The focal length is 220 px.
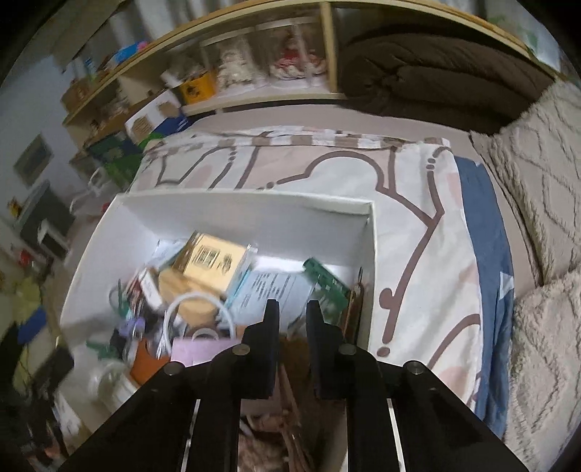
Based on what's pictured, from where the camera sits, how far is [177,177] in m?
0.38

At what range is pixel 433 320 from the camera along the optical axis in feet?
0.64

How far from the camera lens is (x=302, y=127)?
35.7 centimetres

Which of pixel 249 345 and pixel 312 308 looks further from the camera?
pixel 312 308

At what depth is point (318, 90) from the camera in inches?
17.96

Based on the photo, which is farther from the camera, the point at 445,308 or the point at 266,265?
the point at 266,265

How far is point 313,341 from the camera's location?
86 mm

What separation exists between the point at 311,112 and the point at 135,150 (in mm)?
459

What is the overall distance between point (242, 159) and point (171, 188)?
0.15m

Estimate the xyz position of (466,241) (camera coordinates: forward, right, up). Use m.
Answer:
(0.218, 0.217, 0.010)

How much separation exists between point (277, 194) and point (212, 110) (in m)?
0.58

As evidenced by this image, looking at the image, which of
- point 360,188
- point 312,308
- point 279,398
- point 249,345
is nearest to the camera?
point 249,345

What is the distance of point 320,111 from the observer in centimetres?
44.1

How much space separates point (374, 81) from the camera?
33.0cm

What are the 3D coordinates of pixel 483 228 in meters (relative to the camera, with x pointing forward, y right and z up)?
(0.229, 0.267, 0.030)

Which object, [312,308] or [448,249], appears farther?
[448,249]

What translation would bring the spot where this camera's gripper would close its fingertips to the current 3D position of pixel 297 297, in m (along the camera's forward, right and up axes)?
(0.059, 0.003, -0.004)

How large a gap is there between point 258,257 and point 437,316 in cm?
21.4

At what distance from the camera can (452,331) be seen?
0.587 feet

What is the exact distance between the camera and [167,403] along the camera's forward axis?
0.05 metres

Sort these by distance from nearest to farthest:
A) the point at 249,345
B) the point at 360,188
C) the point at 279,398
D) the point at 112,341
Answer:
the point at 249,345 → the point at 279,398 → the point at 112,341 → the point at 360,188

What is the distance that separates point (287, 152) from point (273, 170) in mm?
41

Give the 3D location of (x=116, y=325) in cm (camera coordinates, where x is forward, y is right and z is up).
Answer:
(22.8, -24.6, -10.5)

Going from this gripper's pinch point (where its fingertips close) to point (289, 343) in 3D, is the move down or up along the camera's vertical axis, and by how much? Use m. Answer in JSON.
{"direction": "down", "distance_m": 0.038}

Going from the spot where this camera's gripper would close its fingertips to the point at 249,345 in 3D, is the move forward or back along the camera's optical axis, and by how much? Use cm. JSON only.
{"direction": "back", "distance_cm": 4.7}

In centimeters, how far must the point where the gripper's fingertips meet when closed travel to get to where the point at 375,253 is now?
6.3

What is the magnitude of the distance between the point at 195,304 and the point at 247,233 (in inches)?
3.60
